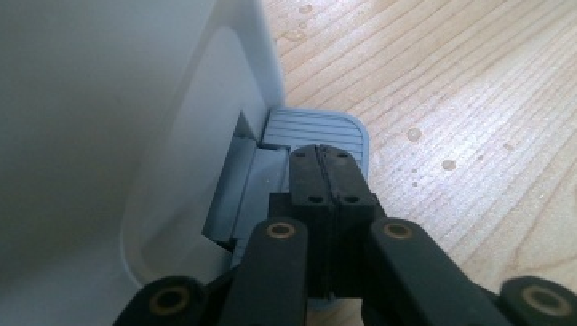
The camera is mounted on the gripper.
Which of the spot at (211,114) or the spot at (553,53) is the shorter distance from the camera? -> the spot at (211,114)
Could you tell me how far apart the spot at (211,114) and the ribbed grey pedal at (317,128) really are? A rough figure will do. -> 40 millimetres
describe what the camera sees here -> A black two-fingered gripper is over a ribbed blue-grey pedal-like part at the base of a pale plastic container, on a light wood-grain surface.
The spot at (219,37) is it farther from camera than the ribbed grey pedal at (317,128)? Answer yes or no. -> no
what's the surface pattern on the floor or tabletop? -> light wood grain with a few spots
